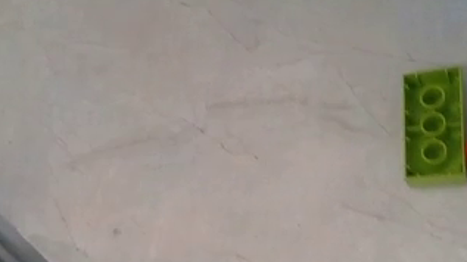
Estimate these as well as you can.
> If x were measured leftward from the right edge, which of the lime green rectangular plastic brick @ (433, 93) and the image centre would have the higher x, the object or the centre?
The centre.
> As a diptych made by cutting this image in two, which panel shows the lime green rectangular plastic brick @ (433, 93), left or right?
Right.
